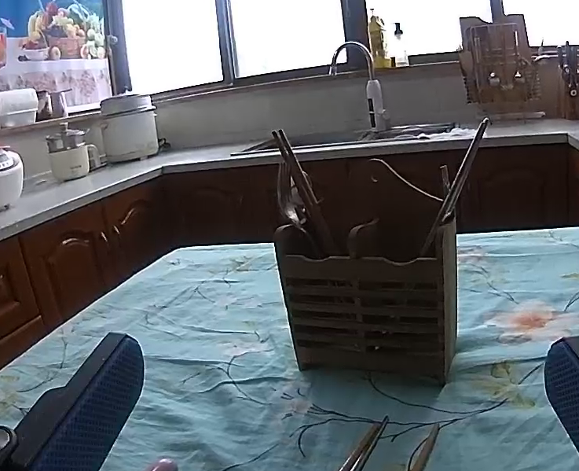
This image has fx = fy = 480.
Query: I need the depth offset of the spot at pixel (177, 241) relative to the spot at pixel (29, 204), please.
Result: 0.48 metres.
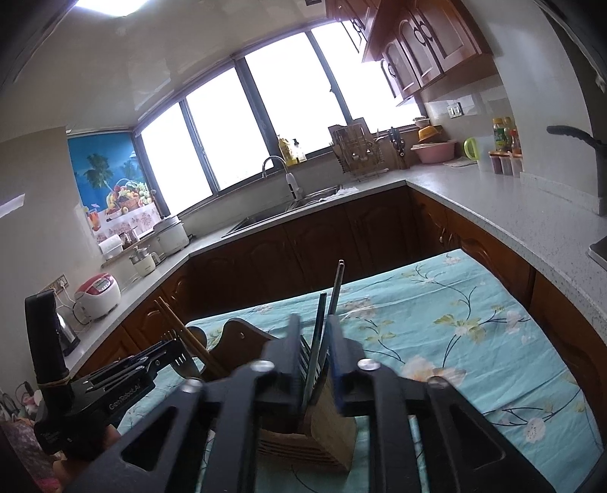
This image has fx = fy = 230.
Query: I need the depth offset of the spot at pixel (138, 198) relative to the spot at pixel (426, 257), please.
Result: 0.66 metres.
